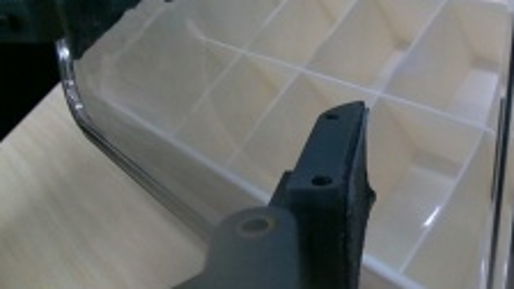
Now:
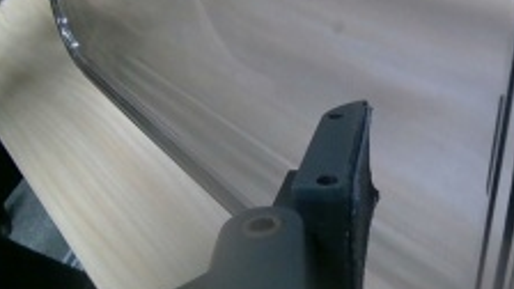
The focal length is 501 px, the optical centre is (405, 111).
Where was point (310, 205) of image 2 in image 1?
on the gripper
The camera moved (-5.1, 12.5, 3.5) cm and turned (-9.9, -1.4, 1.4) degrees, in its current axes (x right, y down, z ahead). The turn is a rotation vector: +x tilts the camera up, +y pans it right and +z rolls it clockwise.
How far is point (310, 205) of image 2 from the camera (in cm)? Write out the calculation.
In image 1: it moves with the camera, so can't triangulate
Depth by eye ≈ 7.2 cm
